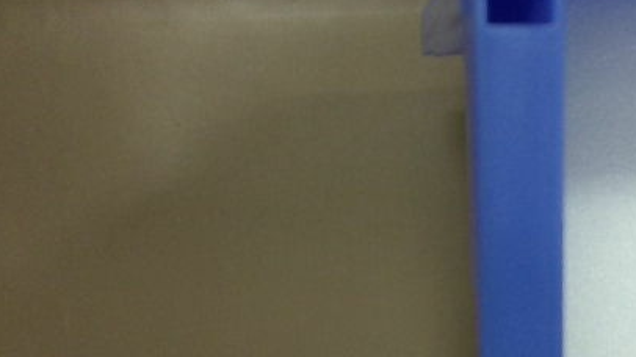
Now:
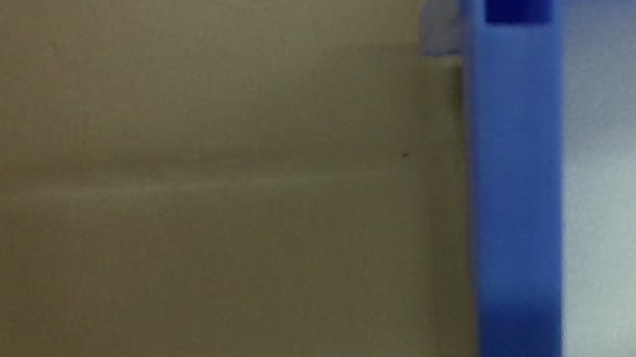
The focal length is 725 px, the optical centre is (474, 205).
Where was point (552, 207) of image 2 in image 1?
moved
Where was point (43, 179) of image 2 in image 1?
[121, 8]
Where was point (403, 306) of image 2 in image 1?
[447, 139]
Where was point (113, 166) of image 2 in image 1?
out of view
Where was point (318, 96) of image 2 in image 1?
out of view
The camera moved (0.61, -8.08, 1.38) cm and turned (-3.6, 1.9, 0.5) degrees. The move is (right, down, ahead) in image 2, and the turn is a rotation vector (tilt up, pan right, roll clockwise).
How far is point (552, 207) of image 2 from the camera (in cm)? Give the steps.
Same point in image 1: it moved, so can't triangulate
Depth by eye ≈ 10.3 cm
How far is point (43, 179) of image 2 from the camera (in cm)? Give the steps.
Same point in image 1: (121, 8)
Lens distortion: small
Corrected for the turn = (121, 8) rotated by (3.6, -1.9, -0.5) degrees = (81, -42)
Disparity in y = -42 − 179 = -221 px
Pixels from centre = -42 − 205 = -247 px
Depth = (focal length × move down − pixels from centre × move ahead) ÷ disparity = (725 × (-8.08) − (-247) × 1.38) ÷ (-221) = (-5858 − (-340.86)) ÷ (-221) = -5517.14 ÷ (-221) = 25.0 cm
